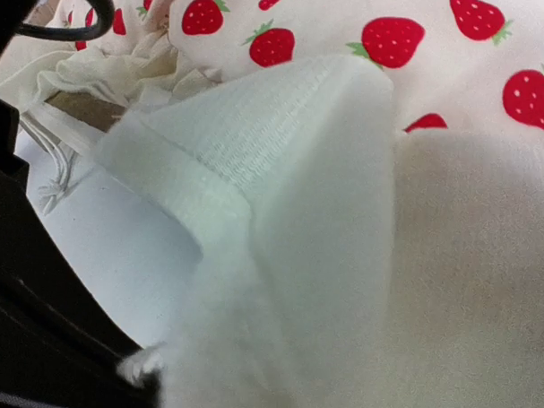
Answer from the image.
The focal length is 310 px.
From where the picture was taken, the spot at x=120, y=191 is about 0.257 metres away.
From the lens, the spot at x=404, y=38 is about 0.072 metres away.
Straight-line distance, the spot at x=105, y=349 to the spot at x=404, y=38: 0.105 metres.
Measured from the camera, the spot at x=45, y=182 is 0.305 metres away.
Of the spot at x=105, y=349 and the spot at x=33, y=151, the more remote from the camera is the spot at x=33, y=151.
